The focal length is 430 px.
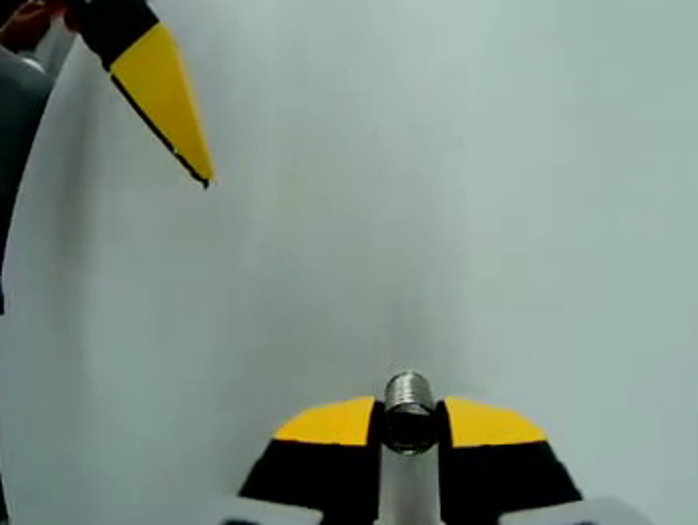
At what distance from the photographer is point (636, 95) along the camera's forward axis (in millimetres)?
172

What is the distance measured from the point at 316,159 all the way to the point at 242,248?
50 millimetres

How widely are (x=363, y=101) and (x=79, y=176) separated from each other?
0.159 m

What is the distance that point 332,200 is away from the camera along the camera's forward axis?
17.8 cm

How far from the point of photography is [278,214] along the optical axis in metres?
0.180

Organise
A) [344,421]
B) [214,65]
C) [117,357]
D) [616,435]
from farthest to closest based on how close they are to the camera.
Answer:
[214,65] → [117,357] → [616,435] → [344,421]

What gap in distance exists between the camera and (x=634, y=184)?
16.4 cm

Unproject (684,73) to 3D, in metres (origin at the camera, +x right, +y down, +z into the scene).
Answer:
(0.194, -0.105, 0.170)

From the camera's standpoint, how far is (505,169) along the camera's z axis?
0.566ft

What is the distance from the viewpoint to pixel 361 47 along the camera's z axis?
0.191m

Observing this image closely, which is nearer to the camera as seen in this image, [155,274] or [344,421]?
[344,421]

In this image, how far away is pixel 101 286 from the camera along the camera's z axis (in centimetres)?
18.3

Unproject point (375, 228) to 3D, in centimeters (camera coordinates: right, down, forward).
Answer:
(1.1, -1.4, 17.4)

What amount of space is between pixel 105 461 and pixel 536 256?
0.737 feet

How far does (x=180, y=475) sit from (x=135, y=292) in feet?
0.279

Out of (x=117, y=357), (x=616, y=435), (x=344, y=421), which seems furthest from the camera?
(x=117, y=357)

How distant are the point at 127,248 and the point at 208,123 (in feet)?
0.236

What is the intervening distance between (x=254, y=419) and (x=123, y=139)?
152 millimetres

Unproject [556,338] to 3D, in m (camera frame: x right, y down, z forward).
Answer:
(0.084, 0.034, 0.158)

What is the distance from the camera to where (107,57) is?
10.1 centimetres

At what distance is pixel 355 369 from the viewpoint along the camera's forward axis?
16.5 cm

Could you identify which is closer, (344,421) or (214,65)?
(344,421)

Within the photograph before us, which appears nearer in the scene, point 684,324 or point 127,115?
point 684,324
